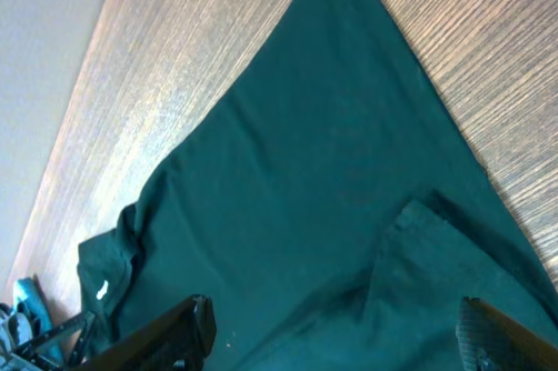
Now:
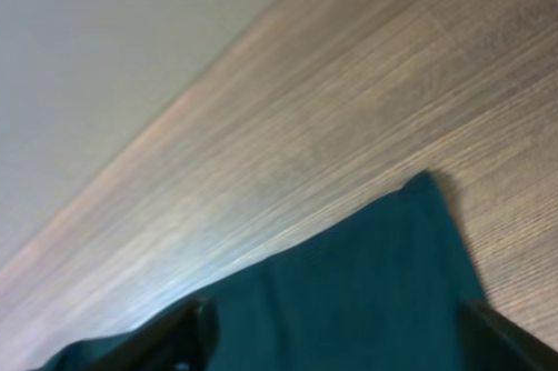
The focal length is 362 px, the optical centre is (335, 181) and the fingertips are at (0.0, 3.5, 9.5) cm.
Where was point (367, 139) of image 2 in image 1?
out of view
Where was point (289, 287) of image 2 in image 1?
[253, 103]
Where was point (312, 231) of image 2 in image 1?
[259, 49]
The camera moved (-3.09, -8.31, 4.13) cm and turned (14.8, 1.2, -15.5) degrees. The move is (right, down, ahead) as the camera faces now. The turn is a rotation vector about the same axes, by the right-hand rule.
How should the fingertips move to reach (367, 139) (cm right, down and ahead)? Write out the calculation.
Same point in image 1: out of view, so can't triangulate
Depth by eye ≈ 27.7 cm
Right of the camera = (x - centre x) * depth / focal length = (367 - 335) * 27.7 / 362 = 2.4 cm
Down from the camera = (y - centre y) * depth / focal length = (139 - 181) * 27.7 / 362 = -3.2 cm
Offset = (right, down, depth) - fingertips = (2.4, -3.2, 27.7) - (0.0, 3.5, 9.5) = (2.4, -6.7, 18.2) cm
Between the fingers? no
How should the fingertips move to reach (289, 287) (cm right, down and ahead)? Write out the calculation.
Same point in image 1: (253, 103)
Lens distortion: small
Corrected for the turn = (253, 103) rotated by (-14.8, -1.2, 15.5) degrees = (258, 177)
Disparity in y = 177 - 287 = -110 px
Pixels from centre = 177 - 181 = -4 px
Depth = (focal length * move down - pixels from centre * move ahead) / disparity = (362 * (-8.31) - (-4) * 4.13) / (-110) = (-3008.22 - (-16.52)) / (-110) = -2991.7 / (-110) = 27.2 cm
Right of the camera = (x - centre x) * depth / focal length = (289 - 335) * 27.2 / 362 = -3.5 cm
Down from the camera = (y - centre y) * depth / focal length = (287 - 181) * 27.2 / 362 = 8.0 cm
Offset = (right, down, depth) - fingertips = (-3.5, 8.0, 27.2) - (0.0, 3.5, 9.5) = (-3.5, 4.5, 17.7) cm
Between the fingers? no
